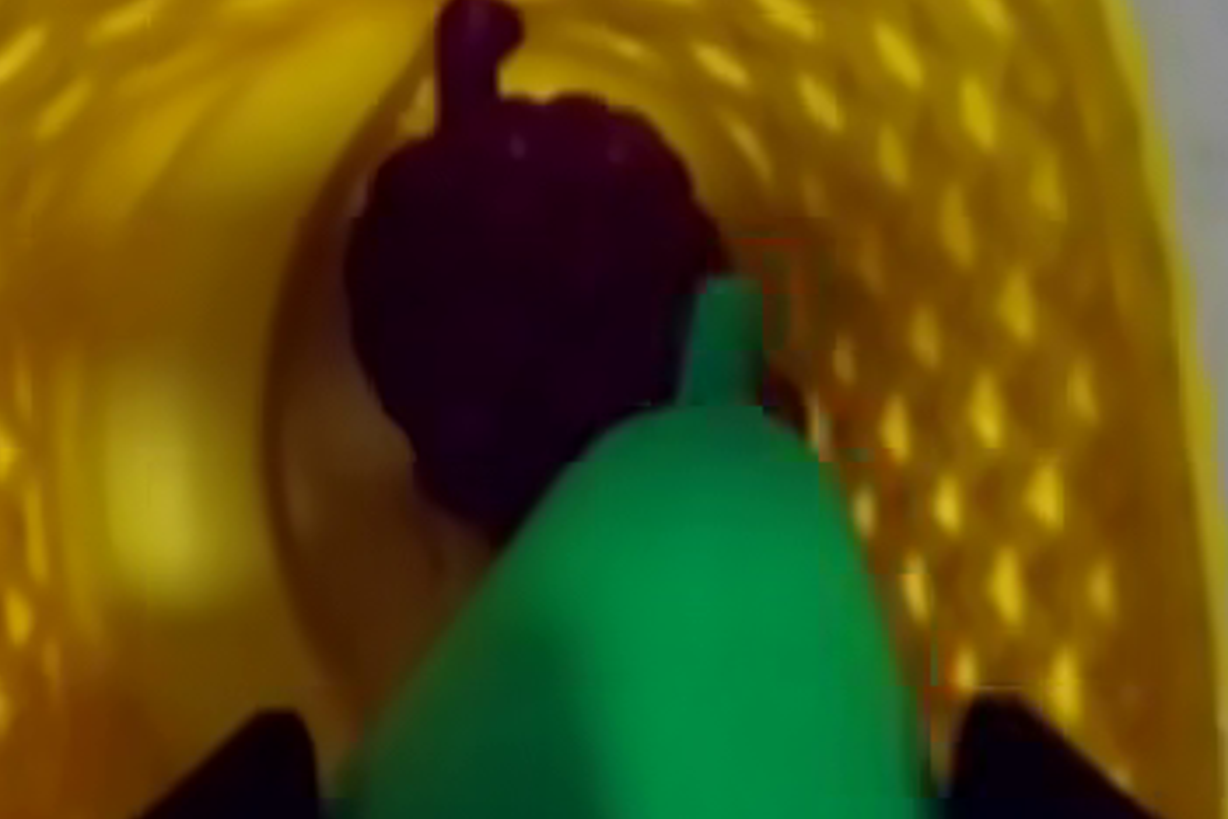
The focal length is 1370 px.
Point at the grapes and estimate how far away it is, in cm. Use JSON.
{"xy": [526, 264], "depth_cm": 19.8}
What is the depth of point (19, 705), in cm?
17.7
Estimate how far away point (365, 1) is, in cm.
21.9
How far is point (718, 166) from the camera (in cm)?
24.8
